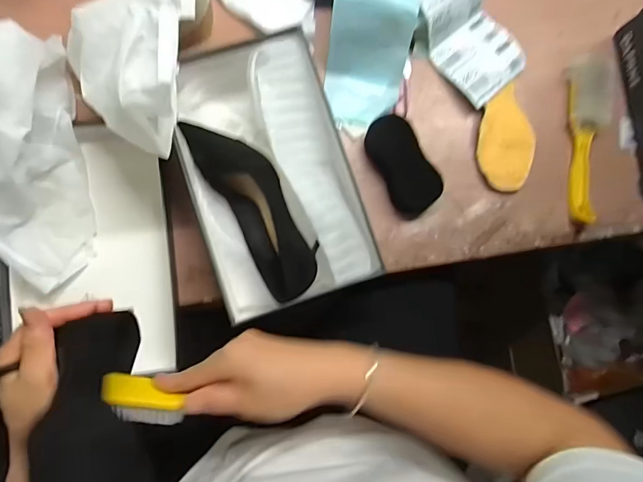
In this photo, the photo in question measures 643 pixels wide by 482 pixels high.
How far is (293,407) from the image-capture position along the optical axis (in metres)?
0.308

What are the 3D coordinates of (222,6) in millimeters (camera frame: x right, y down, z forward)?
(-129, -307, 529)

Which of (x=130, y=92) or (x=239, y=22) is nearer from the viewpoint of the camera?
(x=130, y=92)

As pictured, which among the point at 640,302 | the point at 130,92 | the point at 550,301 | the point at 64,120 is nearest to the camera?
the point at 130,92

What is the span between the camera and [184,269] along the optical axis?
0.510m

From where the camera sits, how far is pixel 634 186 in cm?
56.4

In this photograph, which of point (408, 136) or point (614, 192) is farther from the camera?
point (614, 192)

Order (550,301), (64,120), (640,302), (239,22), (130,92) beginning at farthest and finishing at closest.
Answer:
(640,302) → (550,301) → (239,22) → (64,120) → (130,92)

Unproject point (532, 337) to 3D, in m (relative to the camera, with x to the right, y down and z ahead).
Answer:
(0.474, 0.217, 0.902)

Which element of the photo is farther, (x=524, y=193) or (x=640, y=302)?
(x=640, y=302)

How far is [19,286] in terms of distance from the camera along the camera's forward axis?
0.481 meters

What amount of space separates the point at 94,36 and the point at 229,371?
0.360 meters

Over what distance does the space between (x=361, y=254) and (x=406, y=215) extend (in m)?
0.115

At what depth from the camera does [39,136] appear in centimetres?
46.4

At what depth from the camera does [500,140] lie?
1.724ft

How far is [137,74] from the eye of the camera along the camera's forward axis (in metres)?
0.341

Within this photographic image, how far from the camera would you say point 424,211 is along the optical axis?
0.530m

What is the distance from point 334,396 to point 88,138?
16.72 inches

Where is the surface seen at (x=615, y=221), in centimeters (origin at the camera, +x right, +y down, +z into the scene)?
(44.8, -3.0, 61.0)

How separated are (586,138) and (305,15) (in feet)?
1.352

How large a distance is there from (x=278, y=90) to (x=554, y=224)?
0.398m

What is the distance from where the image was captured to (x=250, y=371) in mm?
313

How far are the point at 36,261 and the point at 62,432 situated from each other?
0.654ft
